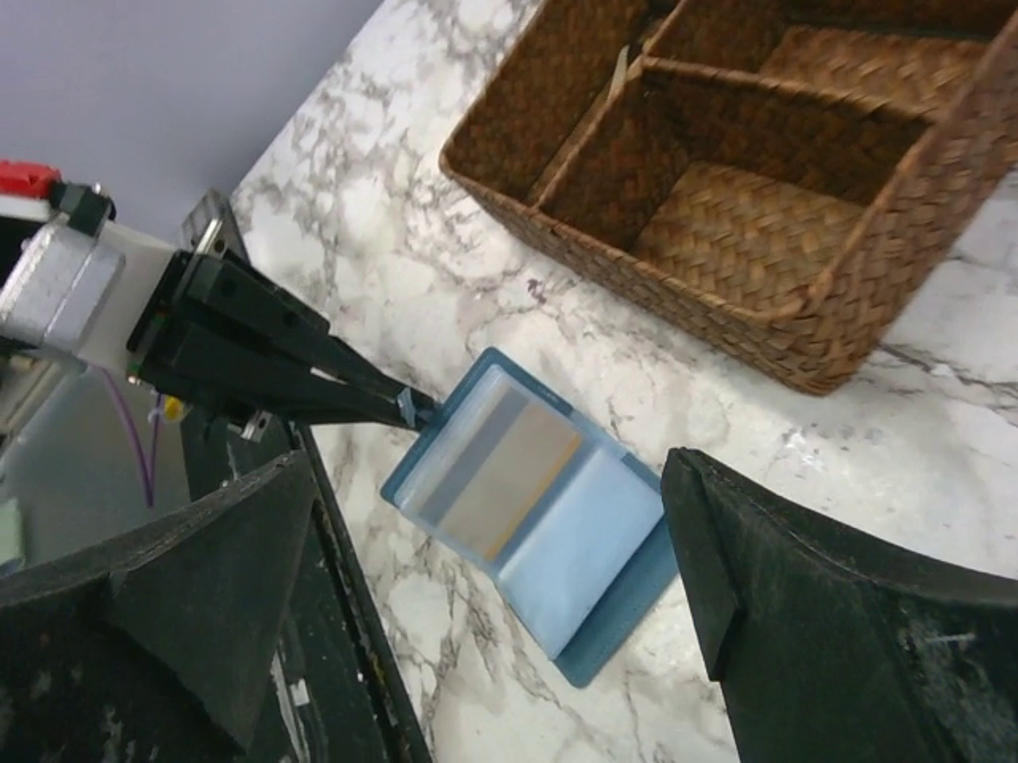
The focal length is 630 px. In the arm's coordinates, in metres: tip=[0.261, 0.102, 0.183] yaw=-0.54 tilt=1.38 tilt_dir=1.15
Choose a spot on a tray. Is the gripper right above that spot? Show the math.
Tray: at (761, 167)
Going straight down, the gripper lands at: (720, 576)
Gap right in the picture: about 0.060 m
Gap up in the picture: about 0.204 m
Picture right, in the arm's axes = (cos(yaw), sin(yaw)) = (cos(-0.54), sin(-0.54)) = (0.858, -0.514)
Picture up, in the arm's axes = (-sin(yaw), cos(yaw)) = (0.514, 0.858)
Move = gap right * picture right + gap up * picture up = 0.060 * (0.858, -0.514) + 0.204 * (0.514, 0.858) = (0.156, 0.144) m
Target = tip + move = (0.261, 0.102) + (0.156, 0.144) = (0.417, 0.246) m
Distance to move = sqrt(0.156^2 + 0.144^2) = 0.212 m
Lined up (within 0.02 m)? 0.212 >= 0.02, so no
